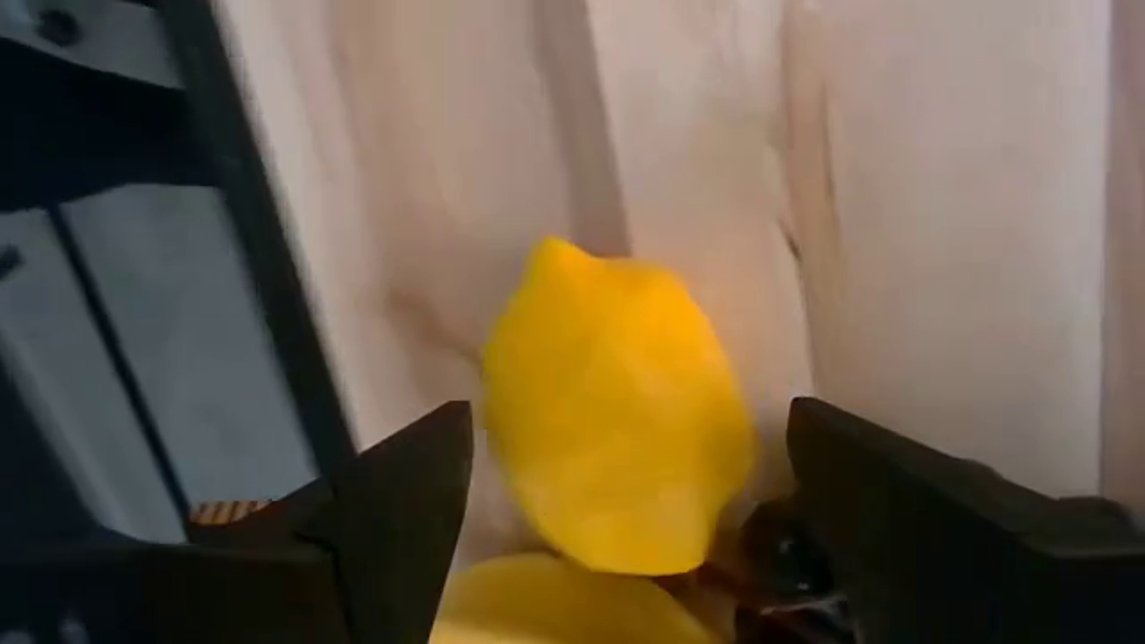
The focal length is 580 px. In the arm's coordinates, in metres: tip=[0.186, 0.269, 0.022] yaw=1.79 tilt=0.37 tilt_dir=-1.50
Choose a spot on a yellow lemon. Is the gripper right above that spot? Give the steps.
Yellow lemon: pixel (616, 412)
Where the gripper would land: (647, 410)
Gap right in the image: about -0.005 m
Gap up in the image: about -0.001 m
Image right, in the arm's axes = (cos(yaw), sin(yaw)) = (cos(1.79), sin(1.79)) = (-0.217, 0.976)
Image up, in the arm's axes = (-sin(yaw), cos(yaw)) = (-0.976, -0.217)
Move = gap right * image right + gap up * image up = -0.005 * (-0.217, 0.976) + (-0.001) * (-0.976, -0.217) = (0.002, -0.005) m
New position = tip + move = (0.186, 0.269) + (0.002, -0.005) = (0.188, 0.264) m
Length of the move = sqrt(0.002^2 + (-0.005)^2) = 0.005 m
Lined up (within 0.02 m)? 0.005 < 0.02, so yes
